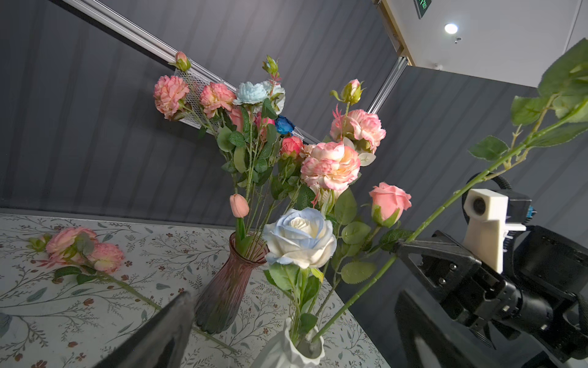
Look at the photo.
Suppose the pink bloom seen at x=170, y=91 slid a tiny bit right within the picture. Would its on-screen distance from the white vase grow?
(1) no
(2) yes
(1) no
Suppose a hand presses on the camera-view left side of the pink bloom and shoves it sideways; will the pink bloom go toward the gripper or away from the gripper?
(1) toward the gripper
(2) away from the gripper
(1) toward the gripper
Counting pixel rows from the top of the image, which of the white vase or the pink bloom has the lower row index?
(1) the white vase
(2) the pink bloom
(2) the pink bloom
